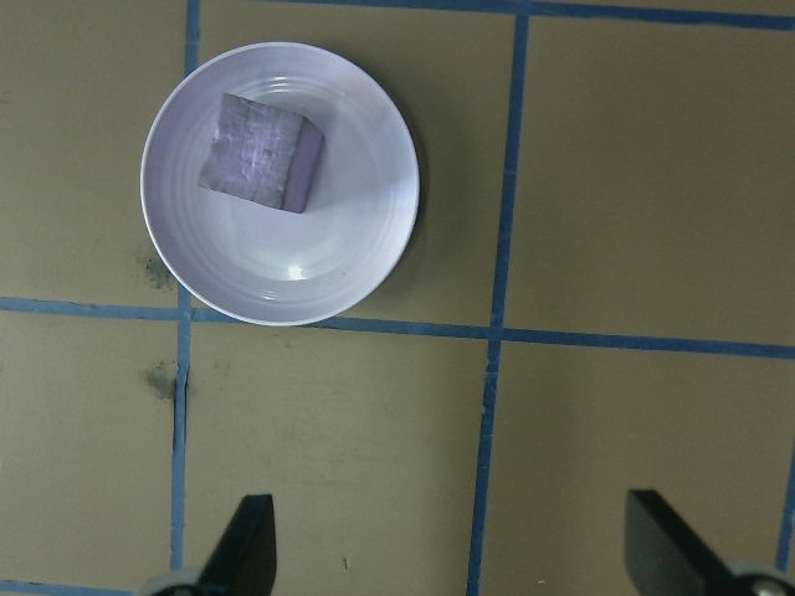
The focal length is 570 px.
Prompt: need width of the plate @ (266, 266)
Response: 19.8 centimetres.

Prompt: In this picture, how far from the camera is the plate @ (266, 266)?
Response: 43.5 centimetres.

